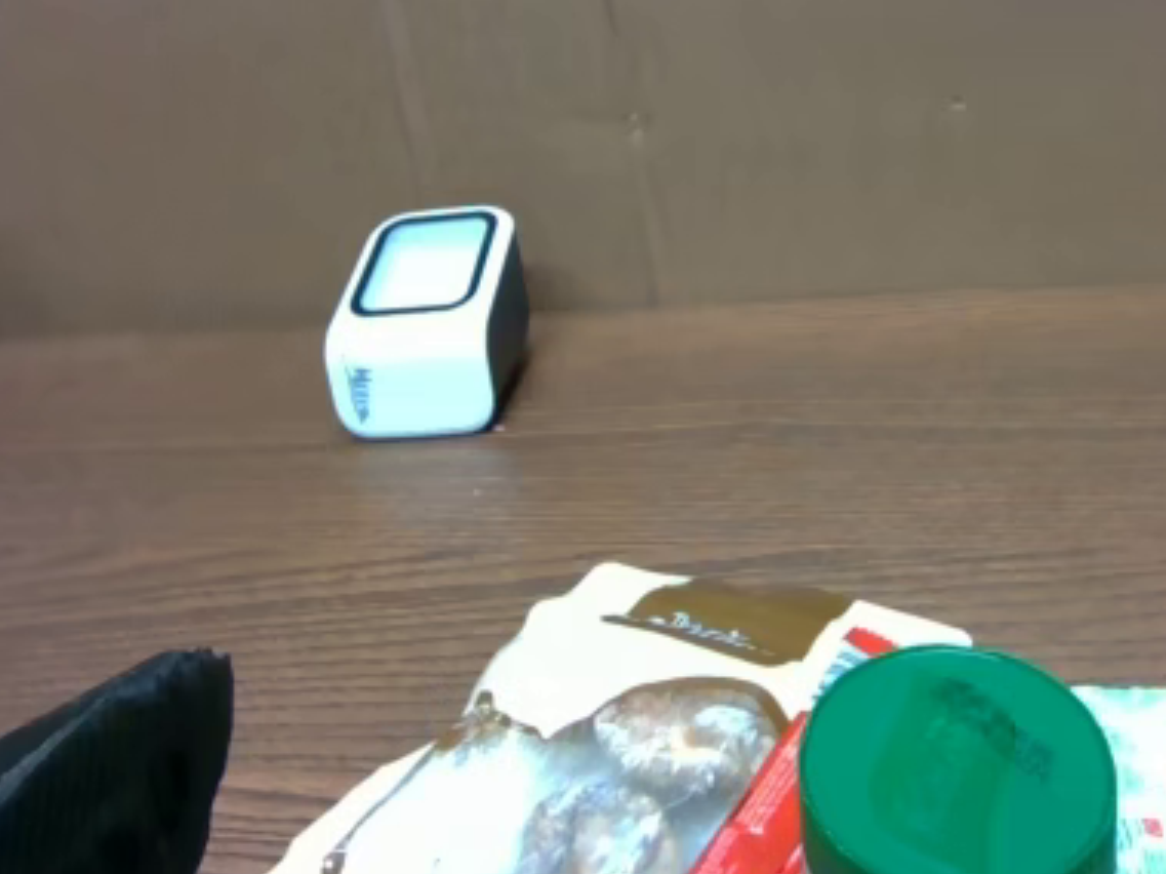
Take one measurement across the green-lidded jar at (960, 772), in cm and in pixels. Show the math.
Actual span: about 6.3 cm
Opposite edges: (801, 772), (1115, 772)
Span in the image = 1115 - 801 = 314 px
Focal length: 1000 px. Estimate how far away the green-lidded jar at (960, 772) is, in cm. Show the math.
Depth = focal length * actual span / span in the image = 1000 * 6.3 / 314 = 20.1 cm
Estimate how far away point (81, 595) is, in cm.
44.4
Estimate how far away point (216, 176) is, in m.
0.680
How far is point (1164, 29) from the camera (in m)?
0.539
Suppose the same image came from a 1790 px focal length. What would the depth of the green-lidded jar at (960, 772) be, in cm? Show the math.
Depth = focal length * actual span / span in the image = 1790 * 6.3 / 314 = 35.9 cm
